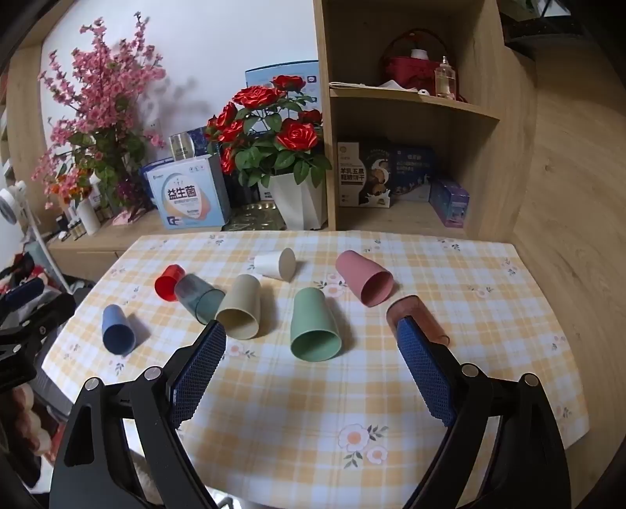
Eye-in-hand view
| the pink cup seen at <365, 279>/the desk seen at <450, 282> farther from lens | desk |
| the white cup seen at <276, 264> length (millimetres) | 86 |
| depth reading for the white cup seen at <276, 264> (millimetres) | 451 |
| the pink cup seen at <365, 279> width (real) (millimetres) | 64 |
| width across the white cup seen at <276, 264> (millimetres) | 55 |
| point-to-point distance the desk seen at <450, 282>–the dark blue cup seen at <116, 331> (millimetres) | 708 |
